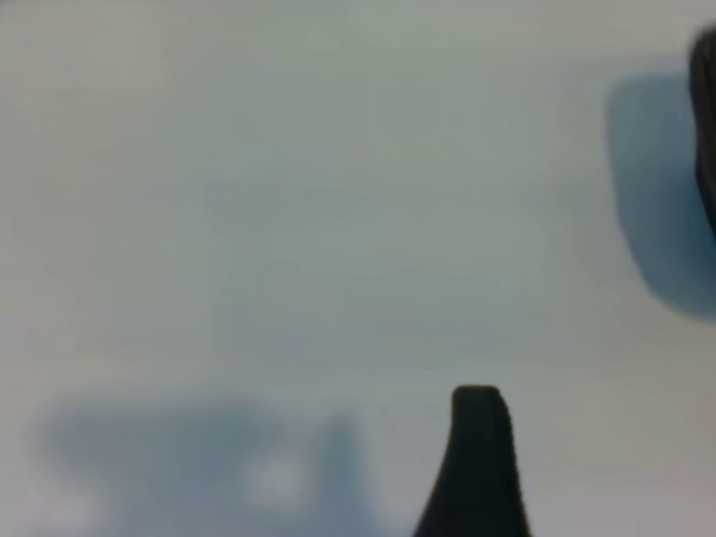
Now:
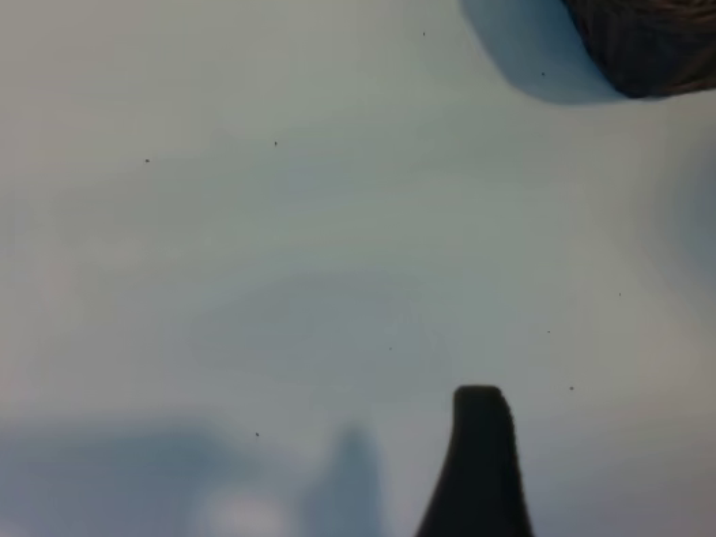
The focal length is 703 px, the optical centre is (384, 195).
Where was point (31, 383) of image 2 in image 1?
out of view
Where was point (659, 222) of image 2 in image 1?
out of view
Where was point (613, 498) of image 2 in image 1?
out of view
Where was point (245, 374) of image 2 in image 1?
out of view
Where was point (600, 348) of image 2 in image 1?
out of view
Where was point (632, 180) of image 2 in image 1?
out of view
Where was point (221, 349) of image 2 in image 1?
out of view
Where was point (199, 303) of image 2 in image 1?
out of view
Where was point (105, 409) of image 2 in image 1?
out of view
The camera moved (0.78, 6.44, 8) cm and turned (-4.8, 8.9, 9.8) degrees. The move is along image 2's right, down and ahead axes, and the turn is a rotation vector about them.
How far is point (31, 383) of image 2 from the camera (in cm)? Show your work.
Match in image 1: out of view, so can't triangulate
Depth: about 8.9 cm
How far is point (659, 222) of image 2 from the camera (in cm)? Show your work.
Match in image 1: out of view, so can't triangulate
Depth: about 9.5 cm
